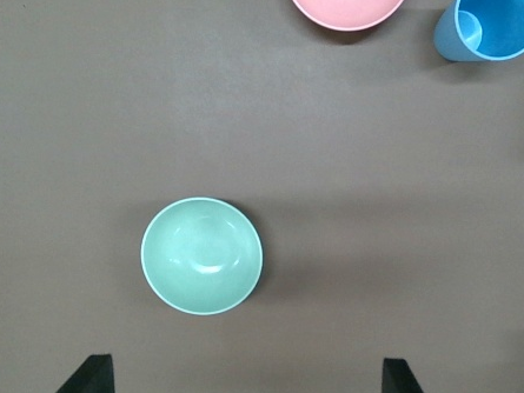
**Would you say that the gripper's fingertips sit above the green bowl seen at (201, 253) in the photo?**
no

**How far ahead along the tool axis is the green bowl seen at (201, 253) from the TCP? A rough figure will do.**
~386 millimetres

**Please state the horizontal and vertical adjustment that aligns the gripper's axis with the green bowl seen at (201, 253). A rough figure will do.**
left 83 millimetres, down 48 millimetres

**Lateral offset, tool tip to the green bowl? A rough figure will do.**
left 83 millimetres

